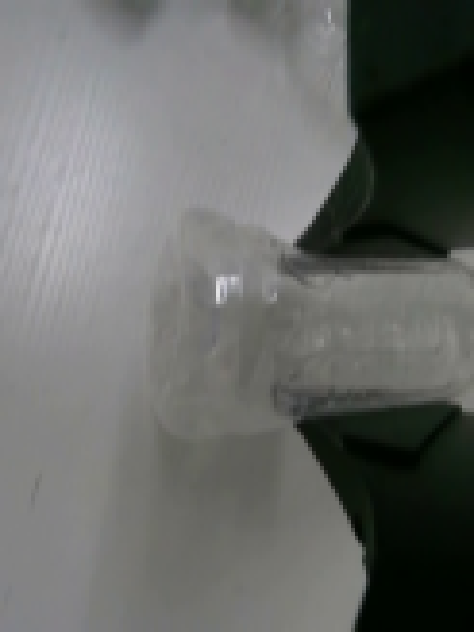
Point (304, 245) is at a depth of 4.4 in.
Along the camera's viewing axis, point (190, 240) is 6.3 in out.
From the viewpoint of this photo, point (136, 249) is 6.0 in away.
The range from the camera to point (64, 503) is 5.4 in.
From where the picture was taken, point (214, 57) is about 6.7 in away.
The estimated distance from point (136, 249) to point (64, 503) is 3.8 in.
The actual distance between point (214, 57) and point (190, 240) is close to 3.4 in.
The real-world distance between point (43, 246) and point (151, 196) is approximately 1.8 in.
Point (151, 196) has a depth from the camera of 6.1 in.
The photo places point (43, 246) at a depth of 5.6 in.
